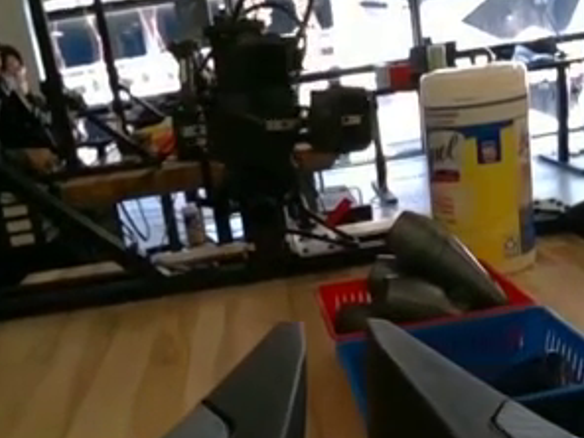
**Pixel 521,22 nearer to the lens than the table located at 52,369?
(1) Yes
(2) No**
(2)

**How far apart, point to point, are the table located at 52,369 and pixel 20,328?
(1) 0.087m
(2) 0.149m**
(2)

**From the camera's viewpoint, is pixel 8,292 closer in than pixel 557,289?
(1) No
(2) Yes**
(1)

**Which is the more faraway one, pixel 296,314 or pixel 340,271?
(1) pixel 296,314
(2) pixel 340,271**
(2)

